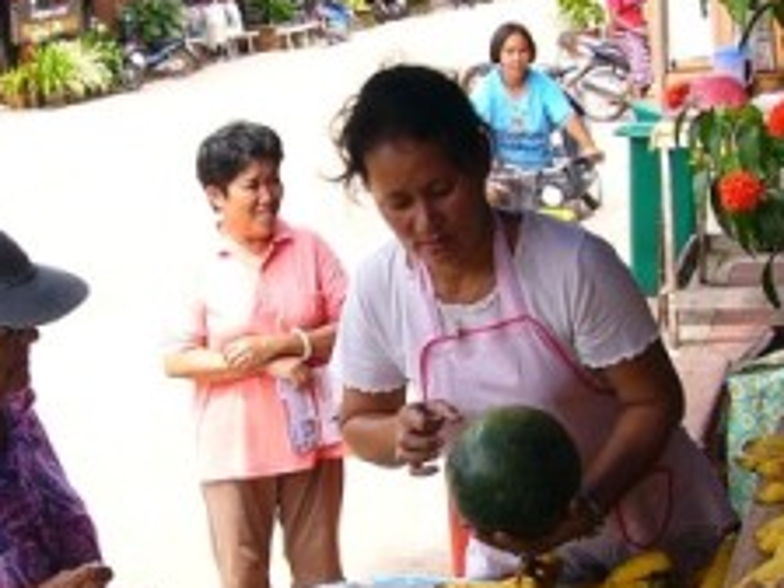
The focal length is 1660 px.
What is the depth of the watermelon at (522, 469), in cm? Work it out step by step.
Endpoints: (520, 406), (521, 547)
Actual size ~ 25.5 cm
Apparent size = sqrt((521 - 520)**2 + (547 - 406)**2) = 141 px
Distance = focal length * actual size / apparent size = 1660 * 25.5 / 141 = 300.2 cm
